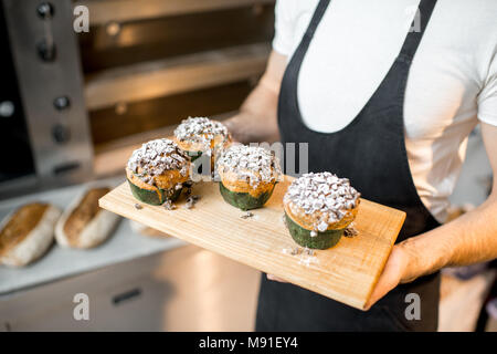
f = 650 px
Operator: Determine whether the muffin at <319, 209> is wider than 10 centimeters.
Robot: No.
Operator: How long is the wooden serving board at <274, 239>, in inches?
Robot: About 13.6 inches.
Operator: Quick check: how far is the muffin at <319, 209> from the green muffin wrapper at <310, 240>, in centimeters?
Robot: About 3.8 centimeters.
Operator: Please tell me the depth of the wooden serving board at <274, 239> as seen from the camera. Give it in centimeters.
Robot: About 78.0 centimeters.
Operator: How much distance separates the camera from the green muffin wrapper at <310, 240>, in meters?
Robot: About 0.753 meters.
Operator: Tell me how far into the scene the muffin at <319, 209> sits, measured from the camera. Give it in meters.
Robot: About 0.745 meters.
